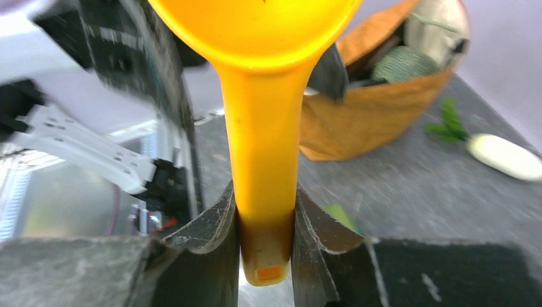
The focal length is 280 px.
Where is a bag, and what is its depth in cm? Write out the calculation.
Location: (347, 128)
Edges: (343, 38), (420, 115)
Size in pixels = sqrt((420 - 343)^2 + (115 - 38)^2) = 109 px
Real size: about 20.3 cm
Distance from the camera = focal length * real size / size in pixels = 280 * 20.3 / 109 = 52.1 cm
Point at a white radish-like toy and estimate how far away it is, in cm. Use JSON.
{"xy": [493, 150], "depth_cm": 53.4}
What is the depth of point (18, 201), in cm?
72.4
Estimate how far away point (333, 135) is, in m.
0.56
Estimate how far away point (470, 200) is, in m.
0.53
